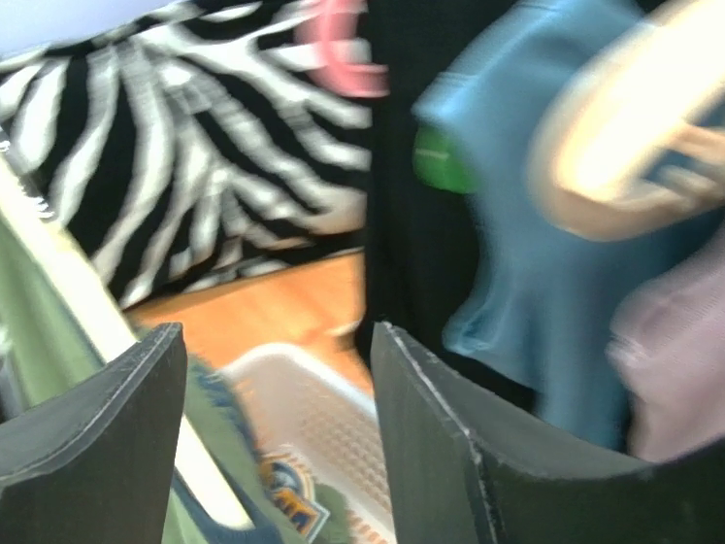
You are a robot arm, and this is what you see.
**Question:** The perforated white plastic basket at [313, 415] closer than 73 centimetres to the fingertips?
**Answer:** Yes.

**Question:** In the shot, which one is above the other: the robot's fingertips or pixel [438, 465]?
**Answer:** The robot's fingertips.

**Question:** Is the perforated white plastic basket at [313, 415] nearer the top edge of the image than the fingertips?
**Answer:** No.

